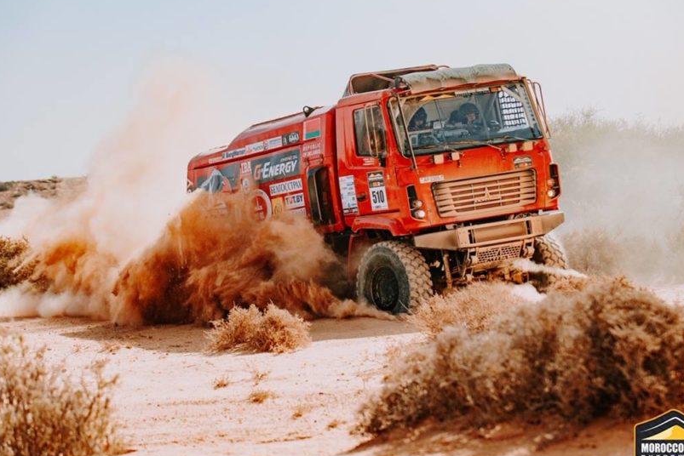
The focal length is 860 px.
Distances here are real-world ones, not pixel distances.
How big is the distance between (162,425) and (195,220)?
801cm

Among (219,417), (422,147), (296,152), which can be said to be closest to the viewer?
(219,417)

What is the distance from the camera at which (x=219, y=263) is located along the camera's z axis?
1453 cm

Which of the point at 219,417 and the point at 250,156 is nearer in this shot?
the point at 219,417

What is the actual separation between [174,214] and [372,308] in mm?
4640

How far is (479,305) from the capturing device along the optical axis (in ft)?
30.1

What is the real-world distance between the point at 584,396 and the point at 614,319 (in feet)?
1.67

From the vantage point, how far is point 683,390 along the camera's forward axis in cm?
520

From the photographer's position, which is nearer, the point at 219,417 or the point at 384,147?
the point at 219,417

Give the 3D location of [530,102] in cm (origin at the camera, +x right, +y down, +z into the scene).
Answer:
(278, -186, 1262)

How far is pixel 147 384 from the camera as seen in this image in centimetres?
956

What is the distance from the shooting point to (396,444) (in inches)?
232

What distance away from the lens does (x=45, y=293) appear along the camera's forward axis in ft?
61.0

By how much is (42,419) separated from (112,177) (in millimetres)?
14861

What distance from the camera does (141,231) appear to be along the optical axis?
55.8 ft

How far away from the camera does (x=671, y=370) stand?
519cm

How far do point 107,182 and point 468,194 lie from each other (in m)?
10.4

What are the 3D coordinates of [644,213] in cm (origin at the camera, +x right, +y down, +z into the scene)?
(732, -36, 2070)

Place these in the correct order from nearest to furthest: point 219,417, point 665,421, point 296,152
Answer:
1. point 665,421
2. point 219,417
3. point 296,152

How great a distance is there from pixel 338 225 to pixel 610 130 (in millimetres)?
14395

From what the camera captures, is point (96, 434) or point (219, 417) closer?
point (96, 434)

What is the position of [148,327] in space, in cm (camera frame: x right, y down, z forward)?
(-334, 173, 1490)

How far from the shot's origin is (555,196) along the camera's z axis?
12.8 metres
